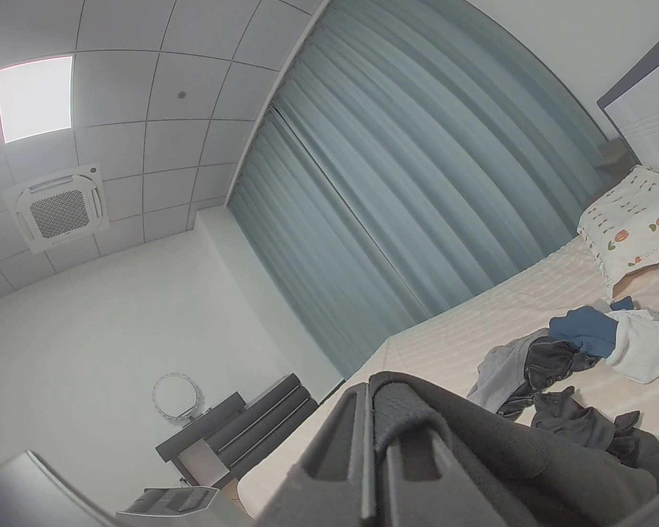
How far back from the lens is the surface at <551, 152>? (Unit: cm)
Approximately 99.9 cm.
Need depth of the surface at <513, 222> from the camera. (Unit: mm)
Approximately 1270 mm.
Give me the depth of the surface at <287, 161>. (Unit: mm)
Approximately 2390 mm.
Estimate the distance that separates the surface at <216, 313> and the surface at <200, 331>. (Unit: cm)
Approximately 30.5 cm.
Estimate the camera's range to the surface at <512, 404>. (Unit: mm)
Approximately 414 mm.
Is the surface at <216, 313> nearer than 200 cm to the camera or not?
No.
